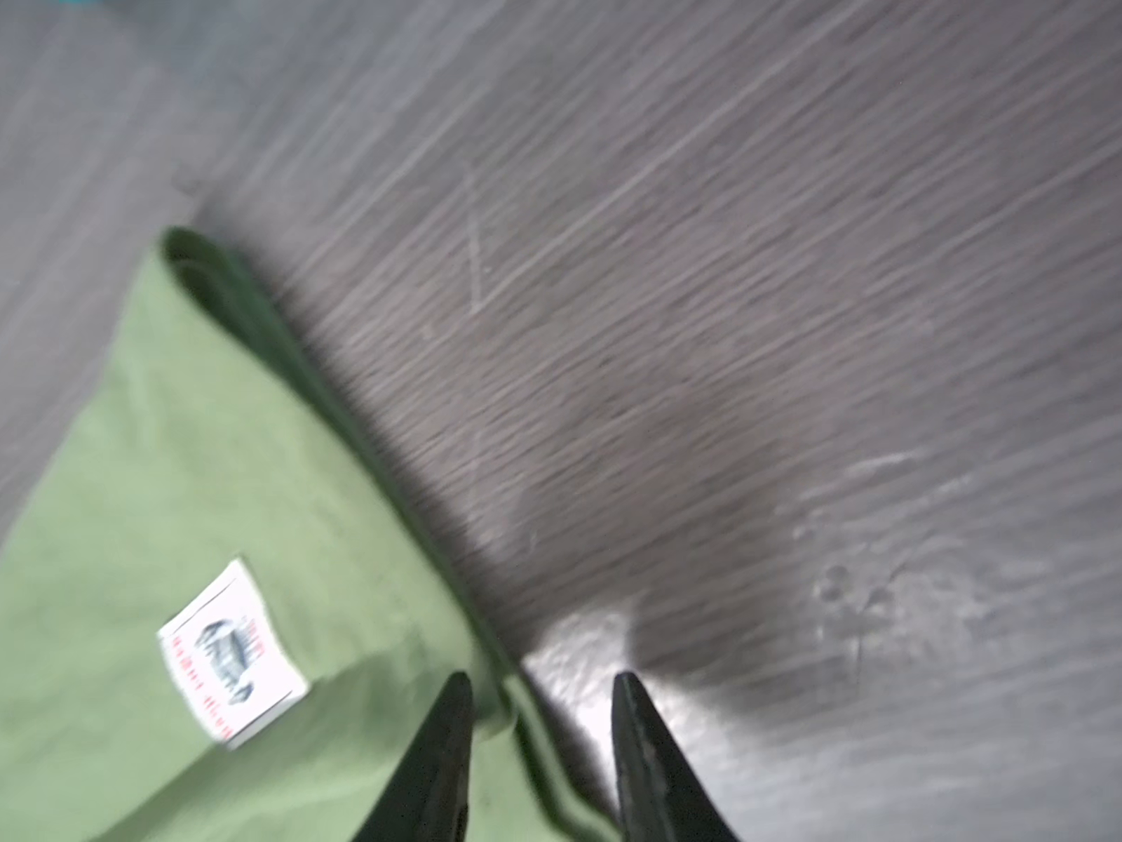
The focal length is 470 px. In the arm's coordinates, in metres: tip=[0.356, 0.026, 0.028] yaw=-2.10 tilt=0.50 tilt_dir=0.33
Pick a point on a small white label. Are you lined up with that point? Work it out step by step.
Small white label: at (235, 676)
Spot straight below the gripper: (573, 644)
Error right in the image: about -0.096 m
Error up in the image: about -0.022 m
Image right, in the arm's axes = (cos(yaw), sin(yaw)) = (cos(-2.10), sin(-2.10)) = (-0.505, -0.863)
Image up, in the arm's axes = (-sin(yaw), cos(yaw)) = (0.863, -0.505)
Move = error right * image right + error up * image up = -0.096 * (-0.505, -0.863) + (-0.022) * (0.863, -0.505) = (0.029, 0.094) m
Target = tip + move = (0.356, 0.026) + (0.029, 0.094) = (0.385, 0.120) m
Distance to move = sqrt(0.029^2 + 0.094^2) = 0.098 m
Lined up (within 0.02 m)? 0.098 >= 0.02, so no
